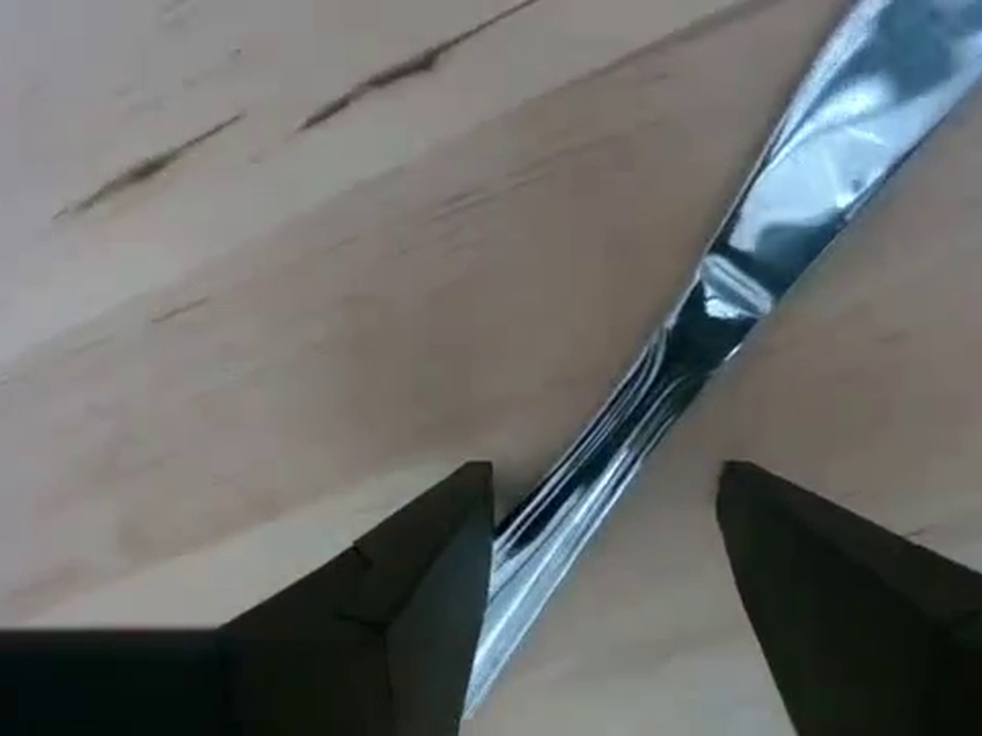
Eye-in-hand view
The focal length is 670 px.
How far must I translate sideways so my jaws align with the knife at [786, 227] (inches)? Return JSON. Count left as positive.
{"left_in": -1.0}
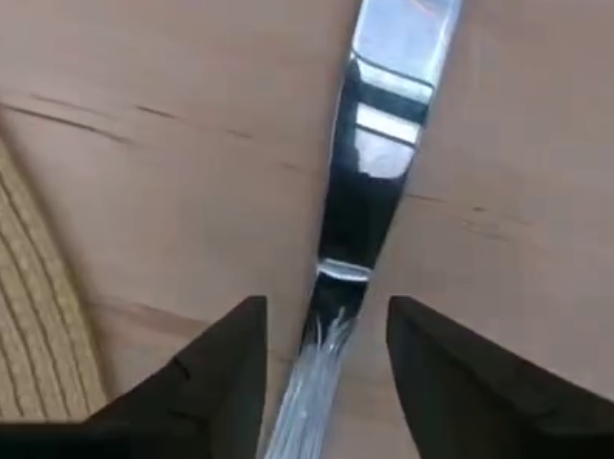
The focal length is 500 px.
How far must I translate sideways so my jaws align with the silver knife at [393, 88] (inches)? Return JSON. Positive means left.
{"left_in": -0.5}
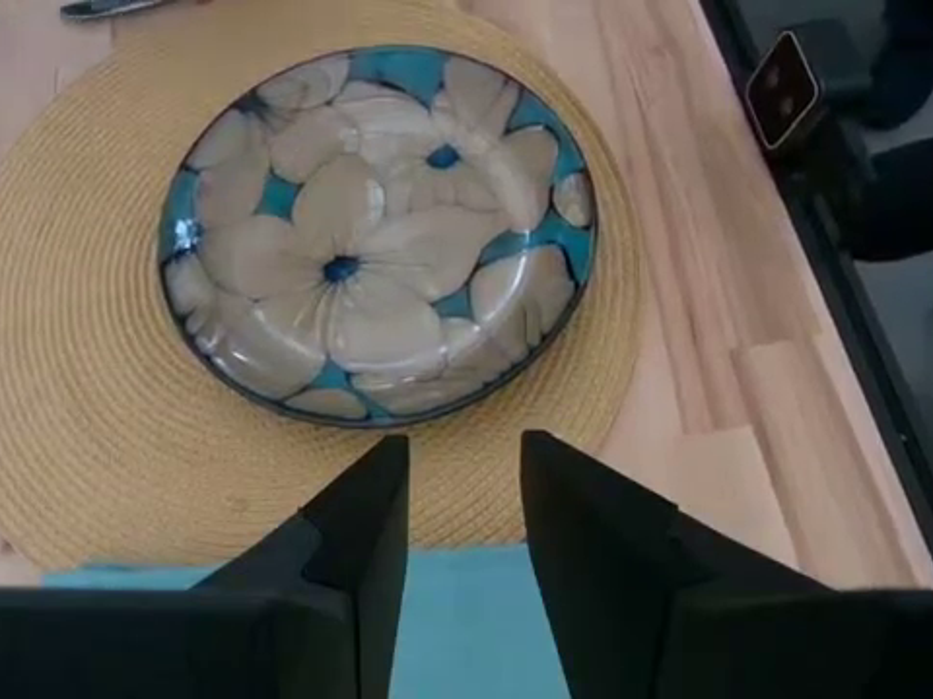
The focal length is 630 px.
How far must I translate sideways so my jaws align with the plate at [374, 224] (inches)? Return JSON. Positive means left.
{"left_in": 1.1}
